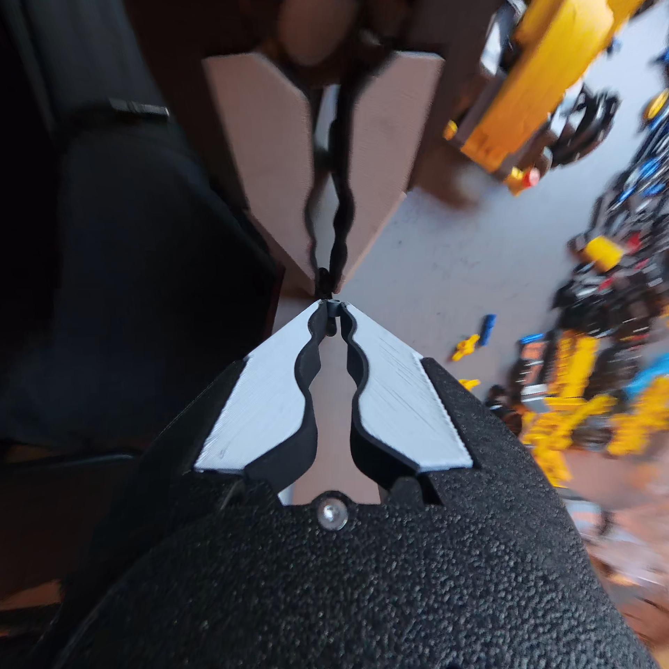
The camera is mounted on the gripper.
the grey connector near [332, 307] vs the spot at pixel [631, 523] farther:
The spot at pixel [631, 523].
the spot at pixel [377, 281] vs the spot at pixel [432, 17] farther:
The spot at pixel [377, 281].
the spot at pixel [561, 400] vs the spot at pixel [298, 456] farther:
The spot at pixel [561, 400].
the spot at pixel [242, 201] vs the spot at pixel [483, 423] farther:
The spot at pixel [242, 201].
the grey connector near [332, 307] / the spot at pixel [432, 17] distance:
10.0 cm.
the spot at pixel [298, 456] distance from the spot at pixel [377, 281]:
12.4 cm.
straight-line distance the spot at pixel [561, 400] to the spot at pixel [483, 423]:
23.4 cm.
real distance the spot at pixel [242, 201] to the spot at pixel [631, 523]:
52.6 cm.
